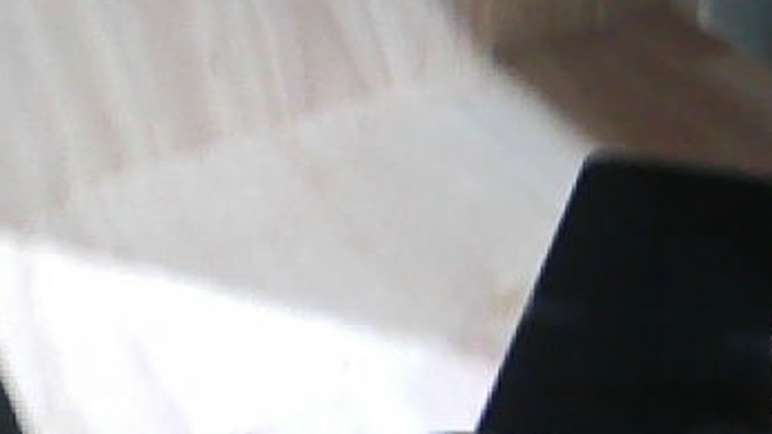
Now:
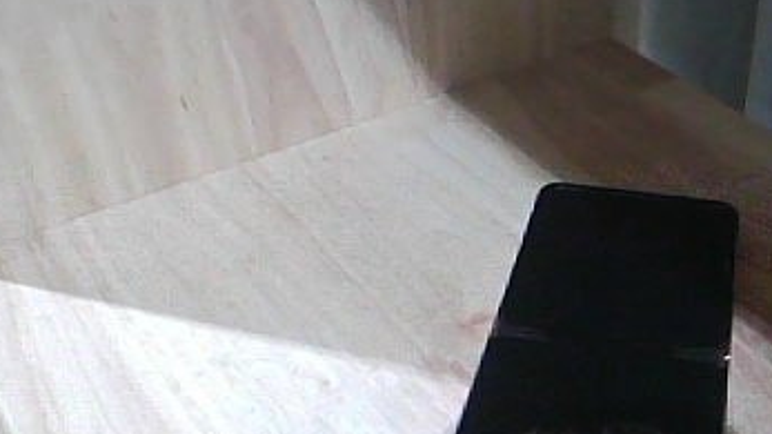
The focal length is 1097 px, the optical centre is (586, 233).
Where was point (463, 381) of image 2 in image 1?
[492, 363]
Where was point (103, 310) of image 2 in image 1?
[120, 276]
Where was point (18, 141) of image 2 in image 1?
[39, 96]
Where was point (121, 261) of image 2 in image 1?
[143, 226]
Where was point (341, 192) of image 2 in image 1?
[375, 161]
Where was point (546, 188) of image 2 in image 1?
[589, 162]
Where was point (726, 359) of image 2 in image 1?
out of view
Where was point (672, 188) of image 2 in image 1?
[727, 164]
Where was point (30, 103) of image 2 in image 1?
[51, 57]
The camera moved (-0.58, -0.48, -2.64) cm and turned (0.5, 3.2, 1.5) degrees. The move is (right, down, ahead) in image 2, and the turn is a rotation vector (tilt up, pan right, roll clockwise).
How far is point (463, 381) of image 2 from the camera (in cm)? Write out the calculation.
Match in image 1: (492, 363)
Lens distortion: small
Without the rotation = (492, 363) rotated by (-0.5, -3.2, -1.5) degrees = (433, 377)
Disparity in x = 433 − 463 = -30 px
Pixels from centre = 433 − 586 = -153 px
Depth = (focal length × move right − pixels from centre × move ahead) / disparity = (1097 × (-0.58) − (-153) × (-2.64)) / (-30) = (-636.26 − 403.92) / (-30) = -1040.18 / (-30) = 34.7 cm
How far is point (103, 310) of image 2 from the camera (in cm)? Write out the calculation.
Match in image 1: (120, 276)
Lens distortion: small
Without the rotation = (120, 276) rotated by (-0.5, -3.2, -1.5) degrees = (47, 300)
Disparity in x = 47 − 103 = -56 px
Pixels from centre = 47 − 586 = -539 px
Depth = (focal length × move right − pixels from centre × move ahead) / disparity = (1097 × (-0.58) − (-539) × (-2.64)) / (-56) = (-636.26 − 1422.96) / (-56) = -2059.22 / (-56) = 36.8 cm
